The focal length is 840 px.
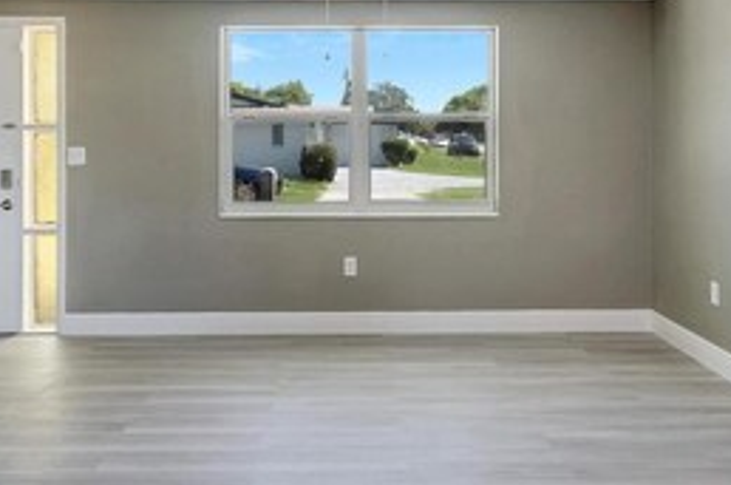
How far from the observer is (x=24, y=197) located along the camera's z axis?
569 centimetres

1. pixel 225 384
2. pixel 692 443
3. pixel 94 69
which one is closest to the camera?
pixel 692 443

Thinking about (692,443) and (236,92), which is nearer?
(692,443)

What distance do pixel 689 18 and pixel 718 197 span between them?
1.13 metres

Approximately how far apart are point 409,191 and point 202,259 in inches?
59.1

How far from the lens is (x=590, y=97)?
5.73 meters

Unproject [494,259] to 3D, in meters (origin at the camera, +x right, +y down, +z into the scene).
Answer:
(0.89, 0.09, 5.85)

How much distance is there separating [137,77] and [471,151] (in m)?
2.36

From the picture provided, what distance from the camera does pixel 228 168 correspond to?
5.77 m

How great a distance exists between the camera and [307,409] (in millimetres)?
4233

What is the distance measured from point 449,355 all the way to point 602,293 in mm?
1326

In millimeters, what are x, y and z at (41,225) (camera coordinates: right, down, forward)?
(-2302, -143, 5983)

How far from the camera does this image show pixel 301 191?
588 centimetres

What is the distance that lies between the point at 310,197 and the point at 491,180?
4.17 ft

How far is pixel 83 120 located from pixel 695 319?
4.13 m

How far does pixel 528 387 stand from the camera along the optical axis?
182 inches

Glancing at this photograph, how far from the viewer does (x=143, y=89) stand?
5624mm

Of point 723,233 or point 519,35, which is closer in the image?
point 723,233

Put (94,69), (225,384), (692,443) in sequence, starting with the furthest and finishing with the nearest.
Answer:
1. (94,69)
2. (225,384)
3. (692,443)

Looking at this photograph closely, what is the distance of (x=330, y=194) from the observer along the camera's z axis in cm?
590

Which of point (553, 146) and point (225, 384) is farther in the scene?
point (553, 146)

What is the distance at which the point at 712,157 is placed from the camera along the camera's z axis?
16.0ft

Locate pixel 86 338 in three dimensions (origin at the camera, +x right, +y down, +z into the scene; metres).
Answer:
(-1.85, 0.61, 5.67)
